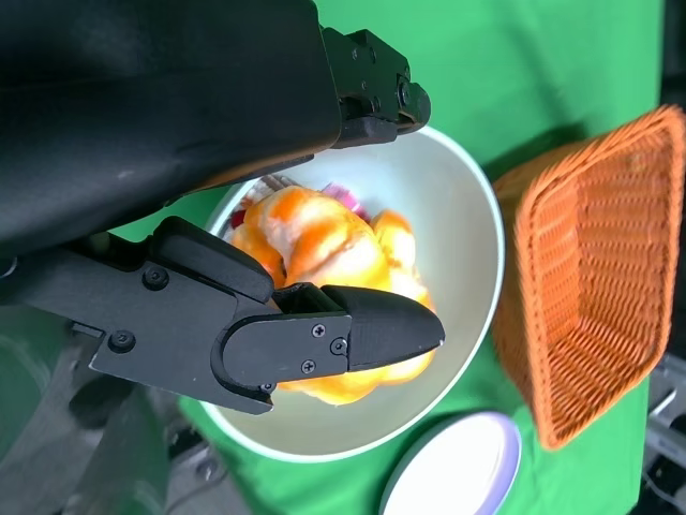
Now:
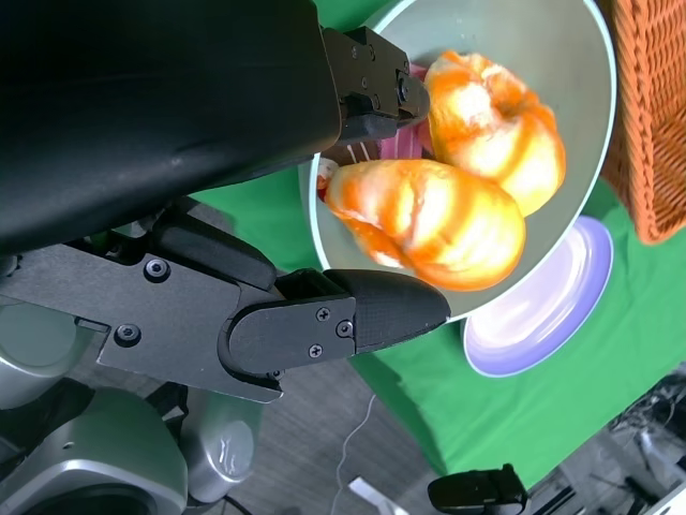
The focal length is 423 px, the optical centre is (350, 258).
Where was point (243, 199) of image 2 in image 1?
hidden
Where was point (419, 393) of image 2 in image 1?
out of view
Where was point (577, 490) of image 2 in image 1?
out of view
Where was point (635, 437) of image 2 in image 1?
out of view
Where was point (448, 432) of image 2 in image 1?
out of view
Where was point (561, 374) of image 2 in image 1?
out of view
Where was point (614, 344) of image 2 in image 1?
out of view
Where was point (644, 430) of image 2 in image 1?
out of view
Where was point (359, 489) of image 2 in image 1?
out of view
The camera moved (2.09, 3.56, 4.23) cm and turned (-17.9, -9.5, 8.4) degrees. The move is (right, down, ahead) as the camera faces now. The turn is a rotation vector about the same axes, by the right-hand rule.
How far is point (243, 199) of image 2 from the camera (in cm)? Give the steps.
In image 1: hidden, so can't triangulate
Depth by eye ≈ 28.2 cm
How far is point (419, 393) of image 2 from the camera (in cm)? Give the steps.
In image 1: out of view, so can't triangulate
Depth by eye ≈ 47.4 cm
